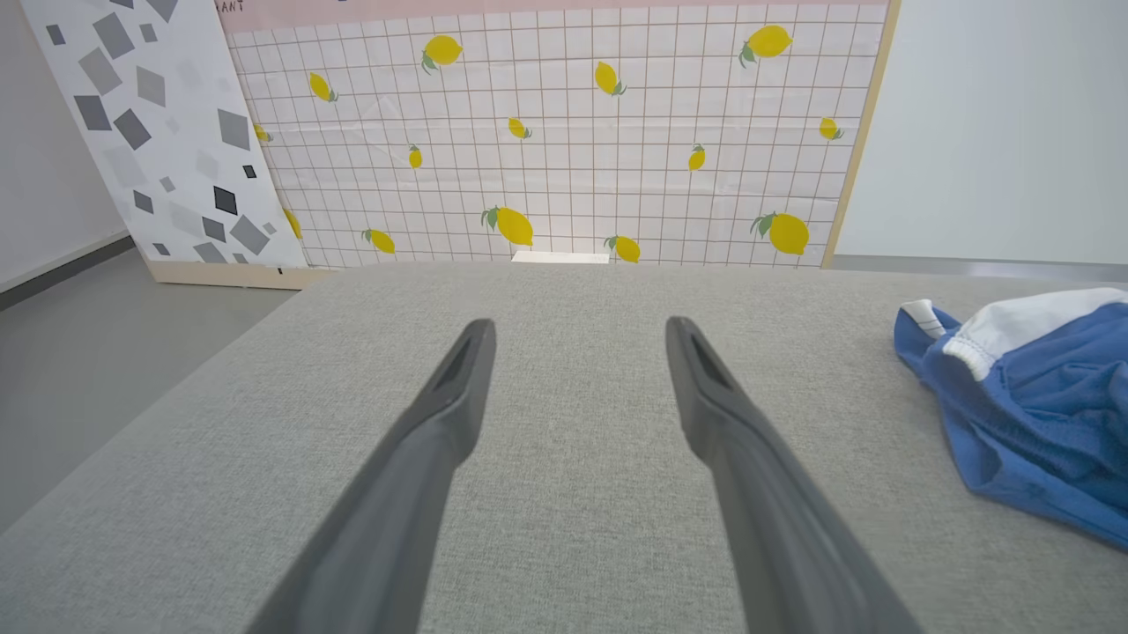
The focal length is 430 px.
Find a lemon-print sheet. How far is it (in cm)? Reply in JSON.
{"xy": [632, 133], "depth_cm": 84.1}
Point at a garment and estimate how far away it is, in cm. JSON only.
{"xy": [1024, 371], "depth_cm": 22.2}
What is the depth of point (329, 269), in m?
1.113
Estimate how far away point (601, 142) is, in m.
0.859
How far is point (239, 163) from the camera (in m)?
0.997
